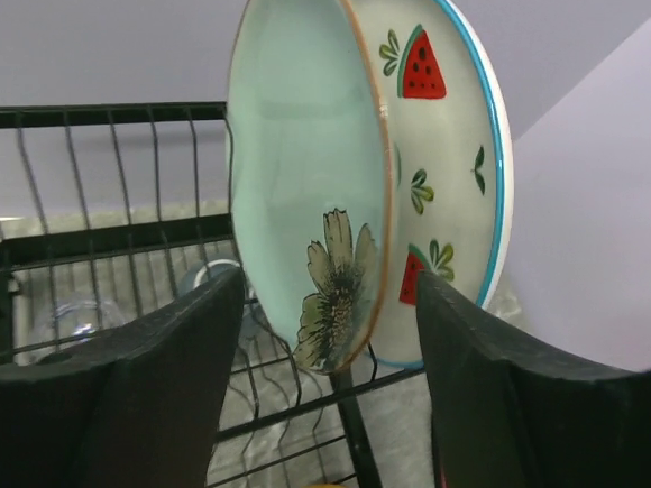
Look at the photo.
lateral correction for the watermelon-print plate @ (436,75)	Right.
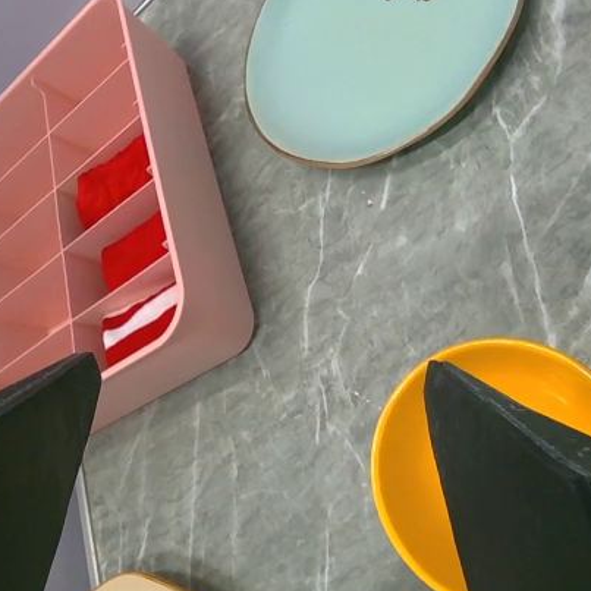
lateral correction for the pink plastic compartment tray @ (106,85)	Left.
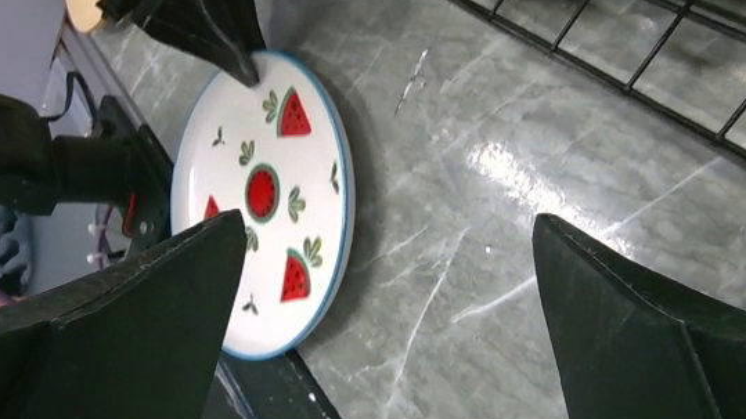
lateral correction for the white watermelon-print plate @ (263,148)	Left.
